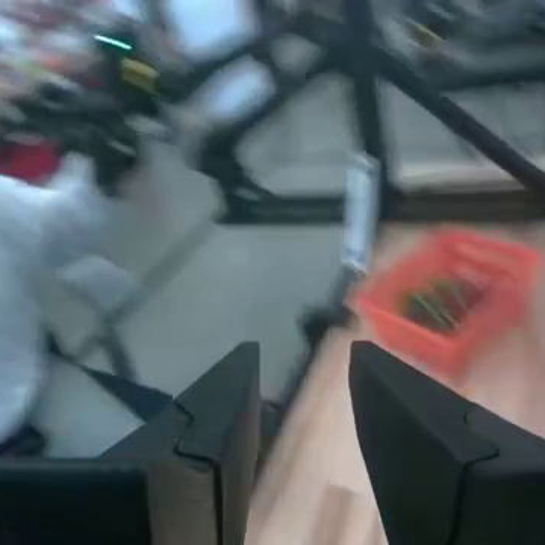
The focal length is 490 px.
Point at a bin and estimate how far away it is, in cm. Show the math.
Location: (498, 262)
Opposite edges: (413, 250), (499, 339)
Size in pixels = √((499 − 413)² + (339 − 250)²) = 124 px
True size ≈ 12.7 cm
Distance from the camera = focal length × true size ÷ size in pixels = 490 × 12.7 ÷ 124 = 50.2 cm
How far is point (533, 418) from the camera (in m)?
0.39
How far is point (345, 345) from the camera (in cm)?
51.0
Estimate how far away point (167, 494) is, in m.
0.04
